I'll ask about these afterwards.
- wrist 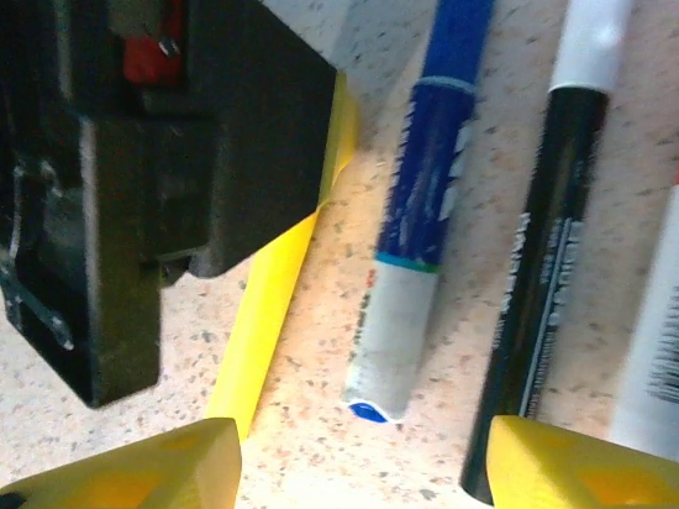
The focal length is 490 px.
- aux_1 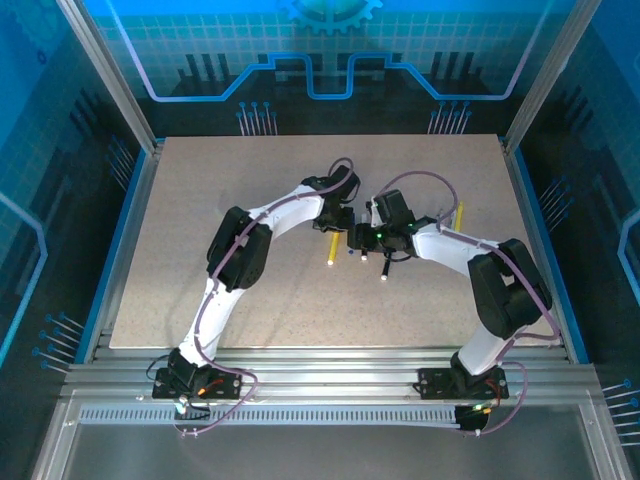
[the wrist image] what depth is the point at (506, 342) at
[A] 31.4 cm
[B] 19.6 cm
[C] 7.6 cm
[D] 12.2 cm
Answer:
D
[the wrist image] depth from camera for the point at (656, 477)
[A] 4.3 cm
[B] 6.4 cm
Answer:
B
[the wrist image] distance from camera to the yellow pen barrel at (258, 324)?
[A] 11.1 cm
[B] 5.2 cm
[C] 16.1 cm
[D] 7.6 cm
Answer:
C
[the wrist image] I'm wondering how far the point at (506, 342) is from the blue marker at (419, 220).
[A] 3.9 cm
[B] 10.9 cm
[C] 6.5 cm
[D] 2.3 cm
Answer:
A
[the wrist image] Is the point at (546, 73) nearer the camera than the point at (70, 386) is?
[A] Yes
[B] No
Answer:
B
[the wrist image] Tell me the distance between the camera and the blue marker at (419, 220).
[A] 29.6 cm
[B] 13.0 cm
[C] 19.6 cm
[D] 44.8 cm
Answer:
B
